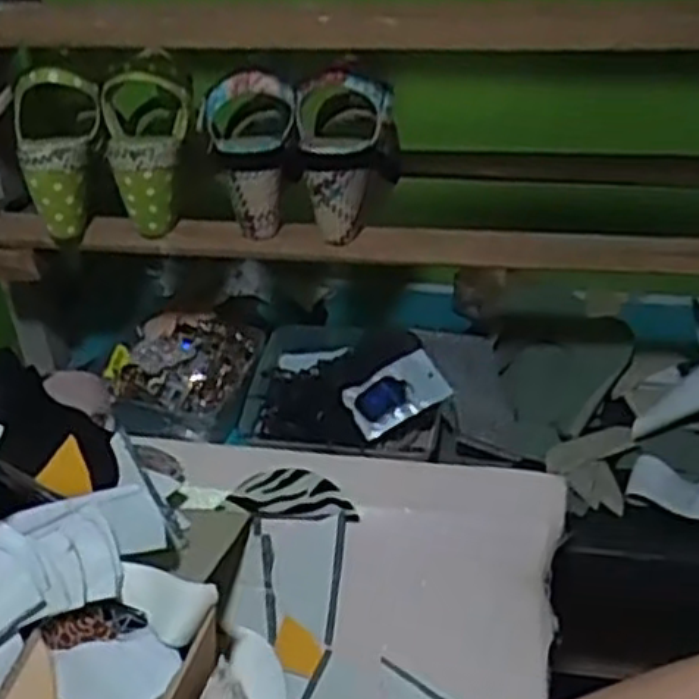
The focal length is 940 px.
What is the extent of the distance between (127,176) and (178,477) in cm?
26.2

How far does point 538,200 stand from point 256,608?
0.507 metres

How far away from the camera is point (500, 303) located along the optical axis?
114.6 cm

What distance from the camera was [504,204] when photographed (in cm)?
99.4

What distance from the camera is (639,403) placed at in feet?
3.309

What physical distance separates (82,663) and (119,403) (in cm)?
42.8

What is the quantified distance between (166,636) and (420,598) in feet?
0.704

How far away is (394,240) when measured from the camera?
33.99 inches

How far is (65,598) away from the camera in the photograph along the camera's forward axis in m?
0.553

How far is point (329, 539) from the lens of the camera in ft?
2.409

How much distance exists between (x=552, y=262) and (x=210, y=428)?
0.381 m

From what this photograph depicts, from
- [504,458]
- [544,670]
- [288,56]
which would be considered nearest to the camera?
[544,670]

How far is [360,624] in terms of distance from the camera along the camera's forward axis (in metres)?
0.681

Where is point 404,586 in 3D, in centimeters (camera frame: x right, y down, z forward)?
(4.2, 18.0, 70.6)

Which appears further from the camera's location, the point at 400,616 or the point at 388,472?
the point at 388,472

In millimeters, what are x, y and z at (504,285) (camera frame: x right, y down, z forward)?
(175, -70, 1121)

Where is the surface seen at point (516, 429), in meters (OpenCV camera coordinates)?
(0.171, 0.085, 0.990)

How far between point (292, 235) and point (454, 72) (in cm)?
22.6

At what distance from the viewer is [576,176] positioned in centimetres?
93.9

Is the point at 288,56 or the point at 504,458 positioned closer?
the point at 288,56

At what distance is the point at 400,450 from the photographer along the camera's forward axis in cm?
93.7

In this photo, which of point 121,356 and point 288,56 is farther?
point 121,356

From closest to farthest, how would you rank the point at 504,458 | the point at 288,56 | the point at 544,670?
the point at 544,670 < the point at 288,56 < the point at 504,458
